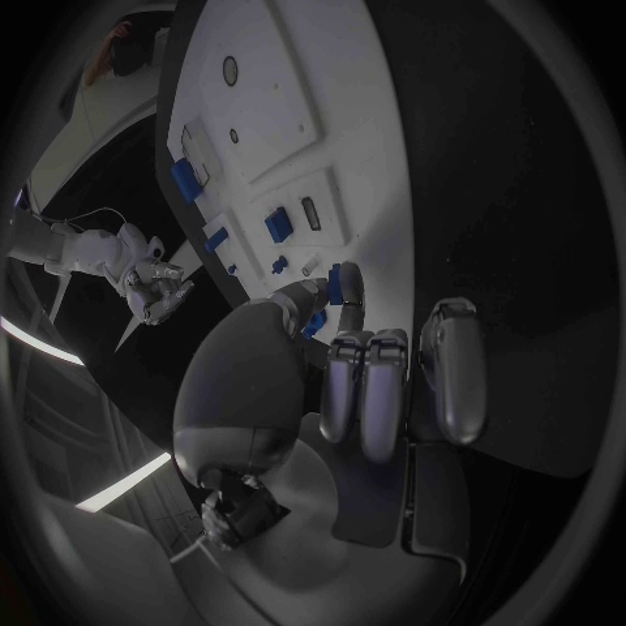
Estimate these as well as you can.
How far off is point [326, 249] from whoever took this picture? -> Roughly 17.0 cm from the viewpoint.
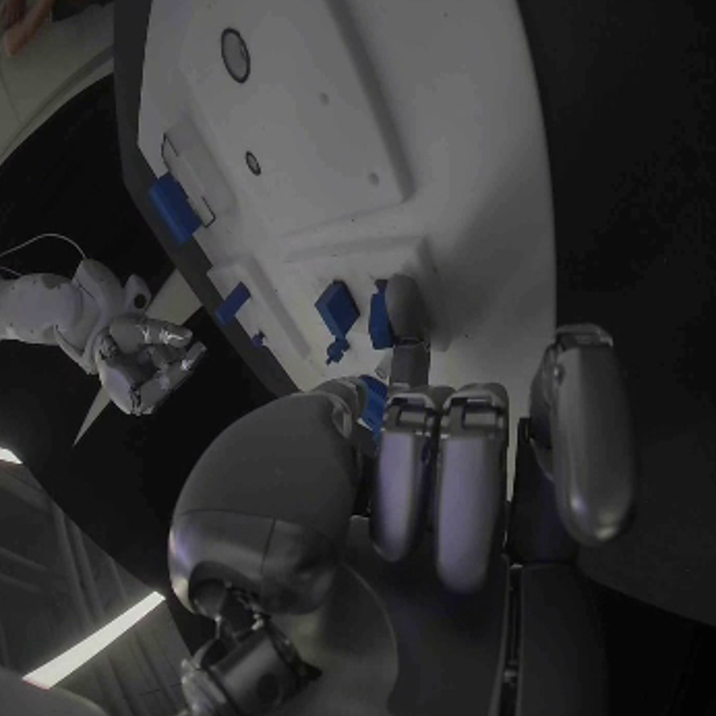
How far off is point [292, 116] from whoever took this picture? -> Roughly 10.4 cm from the viewpoint.
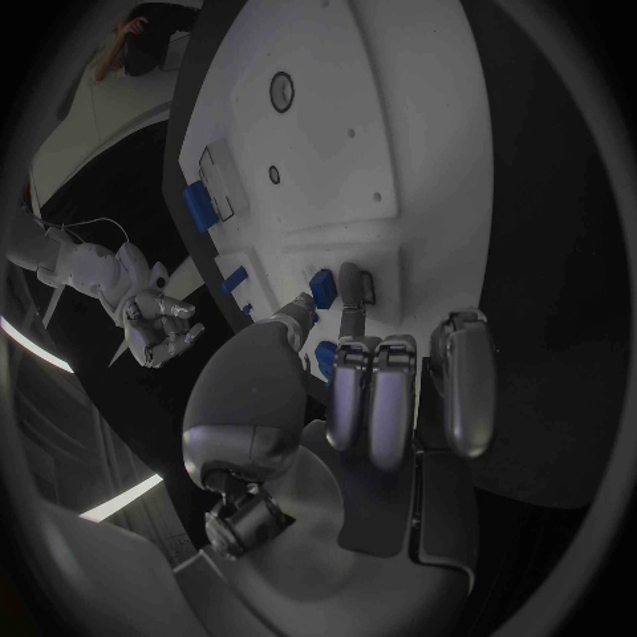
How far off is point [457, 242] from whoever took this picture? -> Roughly 8.2 cm from the viewpoint.
